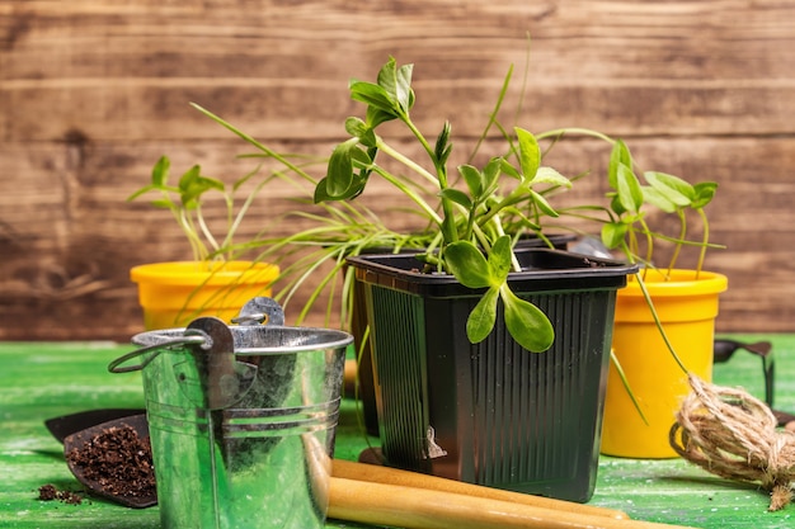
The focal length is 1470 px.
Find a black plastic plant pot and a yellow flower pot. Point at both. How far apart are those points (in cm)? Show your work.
Black plastic plant pot: pixel (493, 376), depth: about 55.1 cm
Yellow flower pot: pixel (657, 359), depth: about 62.5 cm
Gap in the image plane: about 7.5 cm
Depth gap = 62.5 - 55.1 = 7.4 cm
Distance = sqrt(gap in the image plane^2 + depth gap^2) = sqrt(7.5^2 + 7.4^2) = 10.5 cm
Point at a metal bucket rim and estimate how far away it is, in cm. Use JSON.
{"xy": [258, 350], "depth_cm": 49.5}
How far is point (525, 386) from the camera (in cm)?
55.5
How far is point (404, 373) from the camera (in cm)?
57.4
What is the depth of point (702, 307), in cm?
63.3
